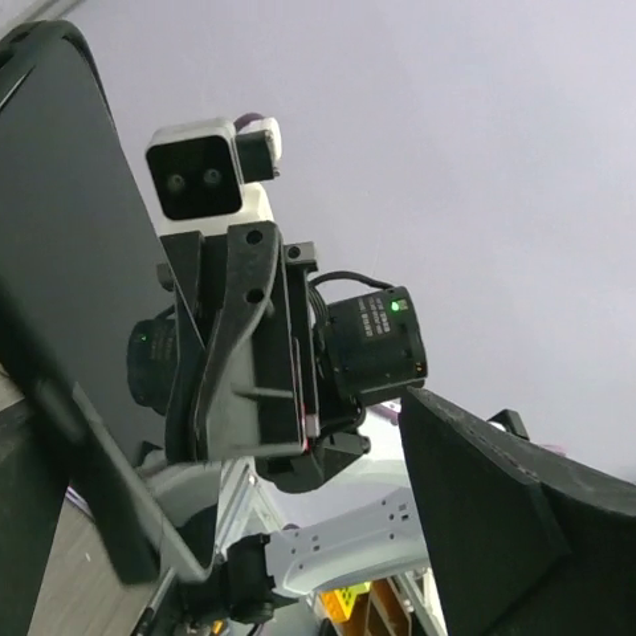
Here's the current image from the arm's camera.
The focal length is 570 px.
Seen through the front of a slide of this image, which side holds the black phone, left or right?
left
If the camera pans right, will the black phone drift toward the middle of the frame?
no
